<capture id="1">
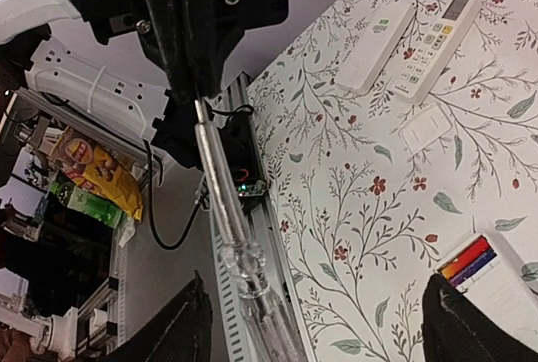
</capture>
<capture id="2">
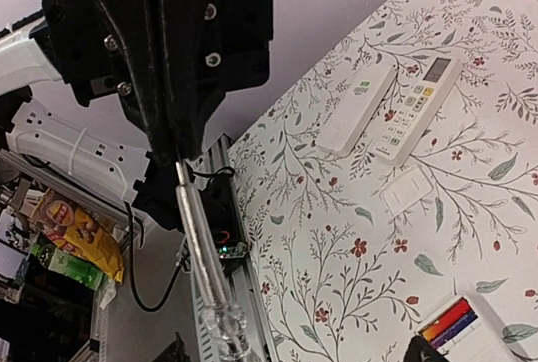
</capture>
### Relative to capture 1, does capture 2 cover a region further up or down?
up

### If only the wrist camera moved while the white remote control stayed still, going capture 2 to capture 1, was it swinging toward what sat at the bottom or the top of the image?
the bottom

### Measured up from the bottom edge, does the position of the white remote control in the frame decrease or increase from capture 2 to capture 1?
increase

